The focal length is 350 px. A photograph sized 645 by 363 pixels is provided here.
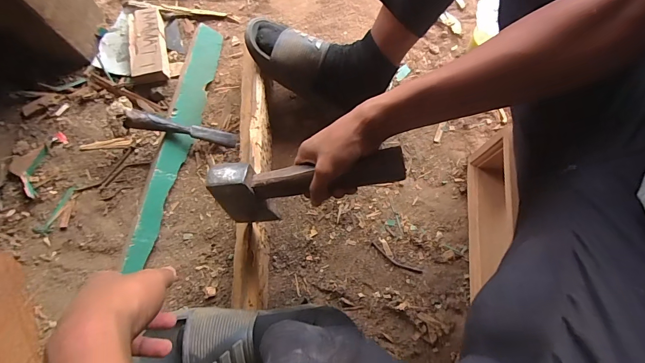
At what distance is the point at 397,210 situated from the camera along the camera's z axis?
60.7cm

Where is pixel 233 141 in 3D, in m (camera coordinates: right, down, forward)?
(-0.161, -0.072, 0.624)

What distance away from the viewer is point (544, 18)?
0.949 feet

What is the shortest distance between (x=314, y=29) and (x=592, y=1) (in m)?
0.510

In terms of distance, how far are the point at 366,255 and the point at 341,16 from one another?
0.477 metres

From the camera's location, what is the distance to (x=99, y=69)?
64.7cm

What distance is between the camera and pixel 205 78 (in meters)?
0.655

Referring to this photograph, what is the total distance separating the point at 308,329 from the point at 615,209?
0.292 m

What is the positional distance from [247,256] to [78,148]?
1.271ft

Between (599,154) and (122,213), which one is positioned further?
(122,213)

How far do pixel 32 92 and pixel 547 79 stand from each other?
790 millimetres

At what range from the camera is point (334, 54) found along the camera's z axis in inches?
21.85

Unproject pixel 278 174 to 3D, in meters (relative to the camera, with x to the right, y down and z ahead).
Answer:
(-0.051, -0.008, 0.406)

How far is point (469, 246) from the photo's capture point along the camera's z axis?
57.9cm

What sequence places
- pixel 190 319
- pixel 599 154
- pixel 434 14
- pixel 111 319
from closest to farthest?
pixel 111 319, pixel 599 154, pixel 190 319, pixel 434 14

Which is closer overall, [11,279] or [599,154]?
[599,154]

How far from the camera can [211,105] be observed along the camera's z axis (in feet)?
2.128

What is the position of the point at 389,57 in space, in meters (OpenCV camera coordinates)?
(0.104, -0.193, 0.540)

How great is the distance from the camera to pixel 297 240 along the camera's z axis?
0.585m

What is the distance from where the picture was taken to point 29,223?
1.908 feet

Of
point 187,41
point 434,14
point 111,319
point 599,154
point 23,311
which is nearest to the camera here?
point 111,319

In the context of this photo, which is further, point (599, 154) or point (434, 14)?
point (434, 14)

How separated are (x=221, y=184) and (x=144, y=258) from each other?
260 mm
